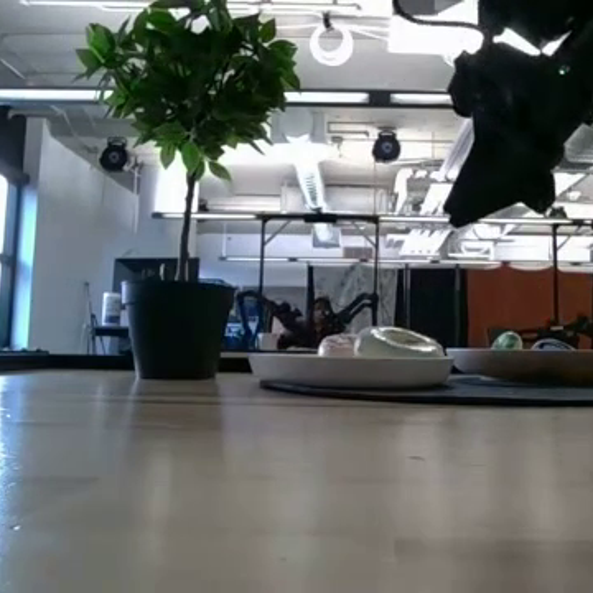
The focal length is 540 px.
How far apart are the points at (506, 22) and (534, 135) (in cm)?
12.3
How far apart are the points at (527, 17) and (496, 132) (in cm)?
11.0
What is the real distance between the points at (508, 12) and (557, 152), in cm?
12.4
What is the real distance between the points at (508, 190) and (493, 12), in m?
0.151
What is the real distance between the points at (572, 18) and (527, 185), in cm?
14.2
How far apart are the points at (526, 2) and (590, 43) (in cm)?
6.3
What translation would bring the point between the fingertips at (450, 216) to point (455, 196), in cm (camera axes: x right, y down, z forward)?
0.1, -1.3, -1.7
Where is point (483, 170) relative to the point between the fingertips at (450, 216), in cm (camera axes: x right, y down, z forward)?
2.1, -3.2, -2.6
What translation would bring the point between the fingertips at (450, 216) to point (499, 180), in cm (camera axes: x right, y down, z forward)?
3.2, -2.3, -3.1
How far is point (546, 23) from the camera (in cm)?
43.7
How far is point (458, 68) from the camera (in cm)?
44.6
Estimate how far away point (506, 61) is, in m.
0.356
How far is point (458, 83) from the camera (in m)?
0.444
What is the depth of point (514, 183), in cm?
44.8
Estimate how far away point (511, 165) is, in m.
0.400
